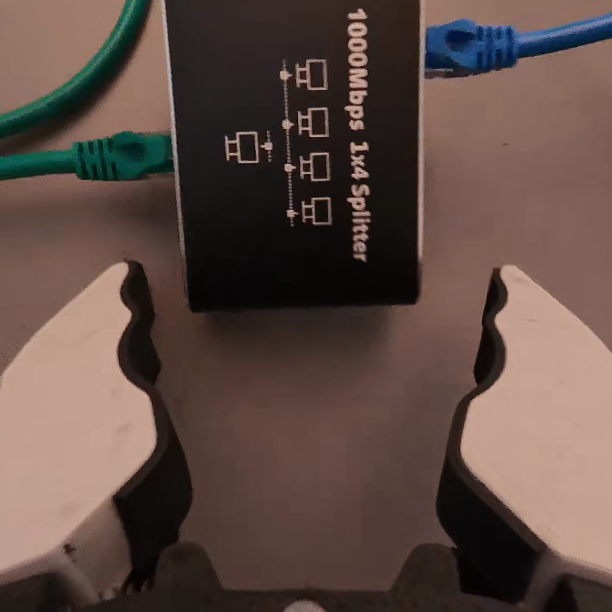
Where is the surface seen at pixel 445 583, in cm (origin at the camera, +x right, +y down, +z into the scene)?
(1.7, 3.3, 5.8)

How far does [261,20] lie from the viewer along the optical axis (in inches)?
4.42

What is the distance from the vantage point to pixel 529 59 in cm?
17.3

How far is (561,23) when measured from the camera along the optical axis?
0.176 m

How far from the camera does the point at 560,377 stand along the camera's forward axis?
8.6 cm

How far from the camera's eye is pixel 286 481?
157mm

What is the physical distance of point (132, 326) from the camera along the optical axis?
101 millimetres

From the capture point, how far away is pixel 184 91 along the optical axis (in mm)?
115

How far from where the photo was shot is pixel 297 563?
0.157m

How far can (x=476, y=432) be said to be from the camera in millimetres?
76
